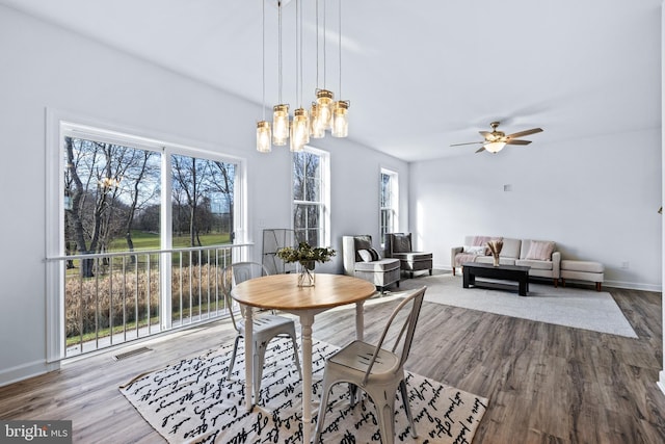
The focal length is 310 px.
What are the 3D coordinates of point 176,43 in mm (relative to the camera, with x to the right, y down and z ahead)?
(-1402, -1602, 2760)

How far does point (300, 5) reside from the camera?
2.29 meters

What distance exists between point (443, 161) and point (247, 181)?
5.28 m

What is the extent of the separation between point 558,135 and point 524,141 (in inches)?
62.3

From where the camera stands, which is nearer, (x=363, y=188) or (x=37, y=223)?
(x=37, y=223)

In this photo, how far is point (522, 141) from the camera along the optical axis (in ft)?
15.4

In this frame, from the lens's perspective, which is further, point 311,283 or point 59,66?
point 59,66

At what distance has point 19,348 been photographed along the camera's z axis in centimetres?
234

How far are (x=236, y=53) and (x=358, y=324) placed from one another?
268cm

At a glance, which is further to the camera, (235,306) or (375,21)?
(235,306)

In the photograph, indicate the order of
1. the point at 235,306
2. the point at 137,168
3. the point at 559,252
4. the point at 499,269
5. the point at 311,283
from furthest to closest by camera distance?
the point at 559,252
the point at 499,269
the point at 235,306
the point at 137,168
the point at 311,283

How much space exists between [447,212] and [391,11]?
19.0ft

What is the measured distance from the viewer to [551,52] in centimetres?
287

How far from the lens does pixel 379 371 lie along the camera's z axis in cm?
152

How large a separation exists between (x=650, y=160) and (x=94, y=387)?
8.07m

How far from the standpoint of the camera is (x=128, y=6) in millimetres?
2299

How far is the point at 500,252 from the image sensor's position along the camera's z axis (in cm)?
568

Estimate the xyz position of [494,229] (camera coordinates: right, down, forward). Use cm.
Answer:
(357, 16, 680)

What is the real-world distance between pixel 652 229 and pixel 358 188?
5086 millimetres

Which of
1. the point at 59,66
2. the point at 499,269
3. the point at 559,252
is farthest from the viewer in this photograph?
the point at 559,252

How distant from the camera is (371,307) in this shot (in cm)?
429

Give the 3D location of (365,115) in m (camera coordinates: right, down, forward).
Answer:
(0.49, -1.60, 4.65)

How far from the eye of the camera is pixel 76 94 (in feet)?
8.62
